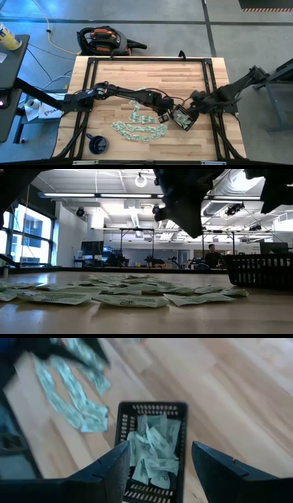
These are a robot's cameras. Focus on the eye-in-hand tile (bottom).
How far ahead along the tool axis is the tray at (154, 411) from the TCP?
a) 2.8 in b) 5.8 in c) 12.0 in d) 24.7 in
b
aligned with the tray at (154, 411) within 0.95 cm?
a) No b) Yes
a
